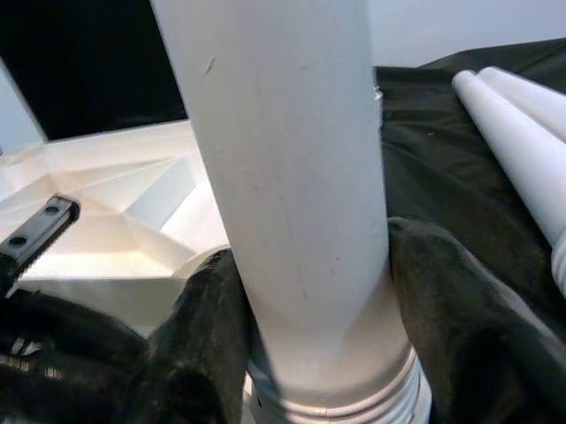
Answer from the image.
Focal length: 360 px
Q: Does the point at <270, 320> lie beyond 10 centimeters of the camera?
A: no
Q: Let me check the distance from the point at <336, 290> to the point at <281, 409>. In centimeters, please.
A: 3.6
Q: How far is the point at <11, 241> from where the picture was taken in centimeters?
A: 13.2
Q: Which is the closer of the two, the point at <351, 397> or the point at <324, 148>?
A: point at <324, 148>
Q: How much distance lies between the point at <11, 241> and the point at <270, 320>, point to point in centimeters?
A: 11.1
Q: Find the distance between the point at <281, 409> and the camera. In centimeters, please.
A: 8.6
